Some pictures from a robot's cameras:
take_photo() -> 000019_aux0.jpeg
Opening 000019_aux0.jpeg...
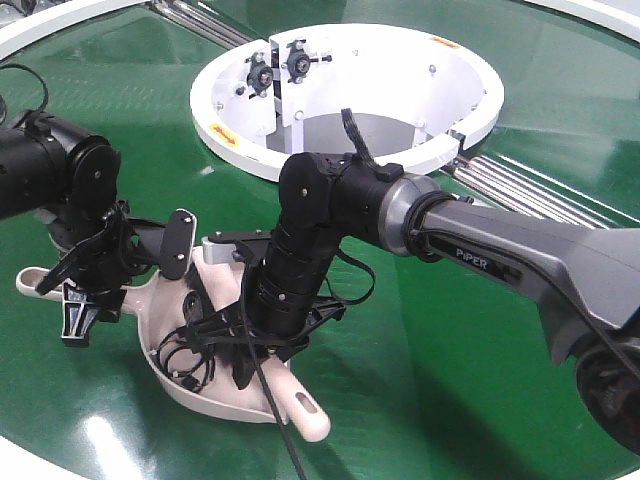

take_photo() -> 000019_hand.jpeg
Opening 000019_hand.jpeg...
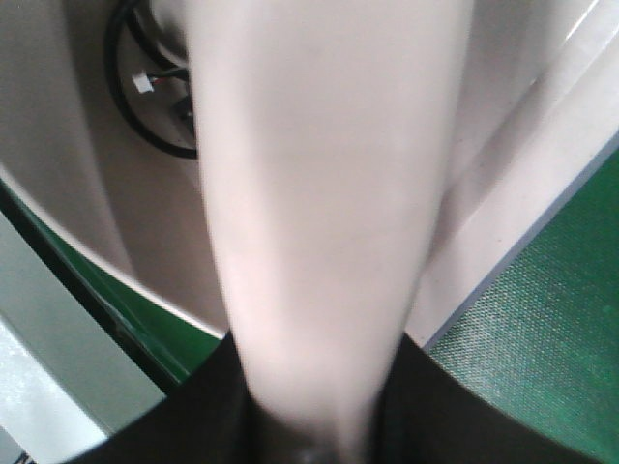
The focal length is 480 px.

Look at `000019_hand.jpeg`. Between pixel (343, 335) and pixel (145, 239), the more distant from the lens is pixel (145, 239).
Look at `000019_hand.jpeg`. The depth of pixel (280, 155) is three inches.
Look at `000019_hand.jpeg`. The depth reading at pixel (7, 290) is eight inches.
